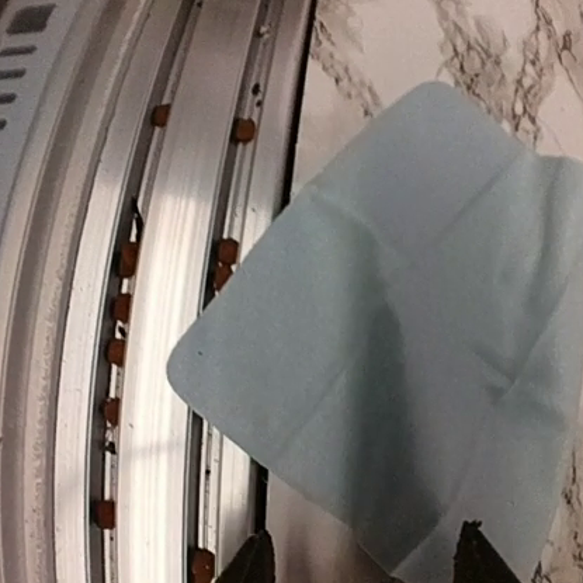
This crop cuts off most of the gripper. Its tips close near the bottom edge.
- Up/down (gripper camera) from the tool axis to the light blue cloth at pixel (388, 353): Up.
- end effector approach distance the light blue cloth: 5.5 centimetres.
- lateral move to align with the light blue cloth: 0.7 centimetres right.
